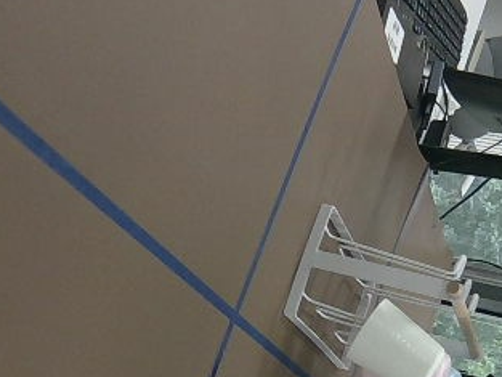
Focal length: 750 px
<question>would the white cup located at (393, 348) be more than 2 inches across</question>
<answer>yep</answer>
